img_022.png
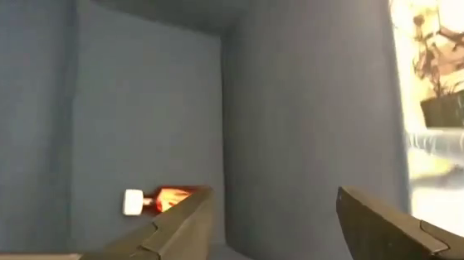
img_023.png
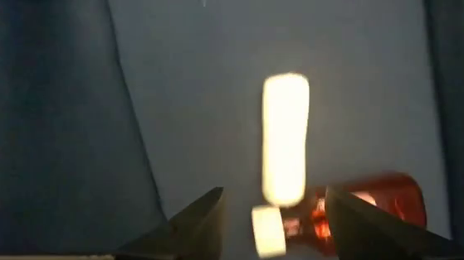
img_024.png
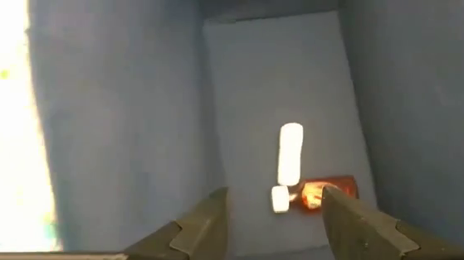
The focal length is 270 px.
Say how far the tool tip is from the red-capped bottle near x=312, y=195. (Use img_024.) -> approx. 24 cm
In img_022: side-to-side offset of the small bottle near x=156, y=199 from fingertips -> 13 cm left
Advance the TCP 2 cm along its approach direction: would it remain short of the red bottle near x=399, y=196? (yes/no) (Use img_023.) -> yes
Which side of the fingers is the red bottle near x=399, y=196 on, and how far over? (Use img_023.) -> 8 cm right
